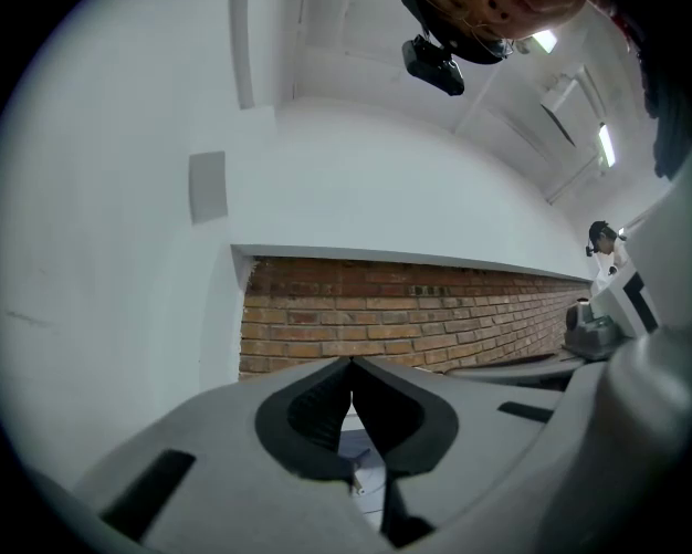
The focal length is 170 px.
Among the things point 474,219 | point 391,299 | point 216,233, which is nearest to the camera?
point 216,233

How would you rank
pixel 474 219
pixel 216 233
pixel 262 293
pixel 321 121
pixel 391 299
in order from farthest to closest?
pixel 321 121
pixel 474 219
pixel 391 299
pixel 262 293
pixel 216 233

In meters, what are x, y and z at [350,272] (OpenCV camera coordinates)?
(0.021, -0.019, 0.701)

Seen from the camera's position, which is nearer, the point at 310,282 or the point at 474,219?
the point at 310,282

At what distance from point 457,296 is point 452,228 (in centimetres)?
33.9

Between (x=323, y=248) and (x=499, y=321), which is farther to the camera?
(x=499, y=321)

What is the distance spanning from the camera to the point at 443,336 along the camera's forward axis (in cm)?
65.6

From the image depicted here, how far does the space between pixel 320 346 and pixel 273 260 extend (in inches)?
15.57

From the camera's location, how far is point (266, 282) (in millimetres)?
631

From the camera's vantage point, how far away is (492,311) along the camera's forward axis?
744 mm

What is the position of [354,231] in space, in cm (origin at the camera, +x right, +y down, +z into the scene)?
(3.0, -16.5, 58.9)

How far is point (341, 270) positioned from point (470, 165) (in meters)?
1.43

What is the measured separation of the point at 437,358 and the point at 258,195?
3.271 ft

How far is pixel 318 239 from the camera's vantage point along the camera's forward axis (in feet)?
1.83

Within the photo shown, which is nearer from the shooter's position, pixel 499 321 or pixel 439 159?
pixel 499 321

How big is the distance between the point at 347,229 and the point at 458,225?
1.839ft

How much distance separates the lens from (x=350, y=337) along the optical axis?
60.6 cm

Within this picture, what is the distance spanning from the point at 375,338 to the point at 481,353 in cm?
57.7

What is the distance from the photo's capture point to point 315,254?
0.61 metres

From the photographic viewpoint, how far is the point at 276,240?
534mm

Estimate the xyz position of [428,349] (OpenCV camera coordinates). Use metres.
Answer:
(0.346, 0.310, 0.627)

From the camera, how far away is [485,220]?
77.1 centimetres

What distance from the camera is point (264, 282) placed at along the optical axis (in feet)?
2.06
